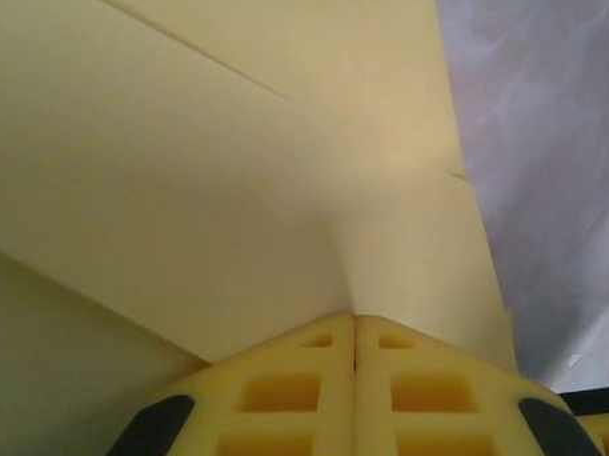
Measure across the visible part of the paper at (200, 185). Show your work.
Actual size ≈ 3.4 cm
Edge pixels: (132, 319), (252, 83)
Size in the image = √((252 − 132)² + (319 − 83)²) = 265 px
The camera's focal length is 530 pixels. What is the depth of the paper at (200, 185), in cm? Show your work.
Depth = focal length × actual size / size in the image = 530 × 3.4 / 265 = 6.8 cm
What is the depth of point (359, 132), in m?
0.09
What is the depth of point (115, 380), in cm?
6.7
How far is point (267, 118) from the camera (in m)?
0.07
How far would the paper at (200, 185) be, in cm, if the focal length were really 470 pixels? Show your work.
Depth = focal length × actual size / size in the image = 470 × 3.4 / 265 = 6.0 cm
